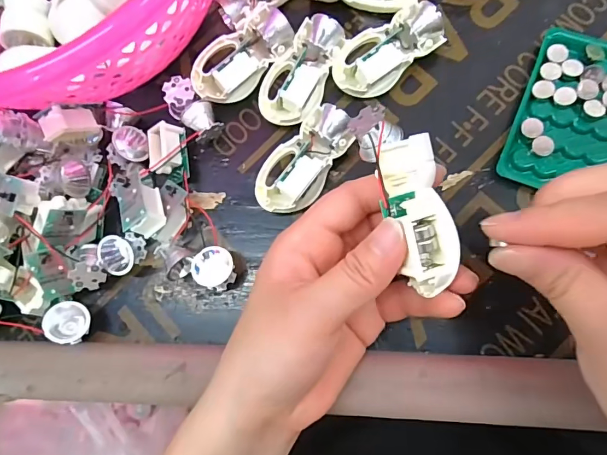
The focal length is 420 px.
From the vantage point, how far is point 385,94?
0.256m

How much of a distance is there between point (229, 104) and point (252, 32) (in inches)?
1.76

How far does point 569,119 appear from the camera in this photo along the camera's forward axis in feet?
0.772

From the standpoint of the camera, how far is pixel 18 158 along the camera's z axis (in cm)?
25.0

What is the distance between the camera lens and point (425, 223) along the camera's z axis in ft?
0.548

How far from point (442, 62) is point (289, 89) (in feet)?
0.319

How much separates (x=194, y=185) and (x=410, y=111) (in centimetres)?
14.0

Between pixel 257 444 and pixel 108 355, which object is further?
pixel 108 355

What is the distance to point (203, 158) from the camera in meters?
0.263

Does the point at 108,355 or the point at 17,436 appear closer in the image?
the point at 108,355

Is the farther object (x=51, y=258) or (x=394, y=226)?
(x=51, y=258)

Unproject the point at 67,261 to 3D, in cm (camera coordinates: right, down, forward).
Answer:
(-13.2, 1.9, 23.5)

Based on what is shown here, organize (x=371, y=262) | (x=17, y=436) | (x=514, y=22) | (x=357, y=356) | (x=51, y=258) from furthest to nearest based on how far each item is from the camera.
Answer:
1. (x=17, y=436)
2. (x=514, y=22)
3. (x=51, y=258)
4. (x=357, y=356)
5. (x=371, y=262)

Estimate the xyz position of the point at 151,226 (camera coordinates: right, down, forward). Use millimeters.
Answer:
(-84, -1, 231)

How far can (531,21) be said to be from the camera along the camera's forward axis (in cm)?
25.2

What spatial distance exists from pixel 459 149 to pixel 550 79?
2.41 inches

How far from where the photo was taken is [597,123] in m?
0.232

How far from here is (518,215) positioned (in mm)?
147

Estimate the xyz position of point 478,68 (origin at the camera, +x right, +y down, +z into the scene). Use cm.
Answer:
(10.5, -9.5, 25.2)

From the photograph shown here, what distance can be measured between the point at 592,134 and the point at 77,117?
0.936ft

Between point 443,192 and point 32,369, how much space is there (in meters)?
0.259

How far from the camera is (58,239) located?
229mm

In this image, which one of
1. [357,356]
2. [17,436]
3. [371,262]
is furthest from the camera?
[17,436]
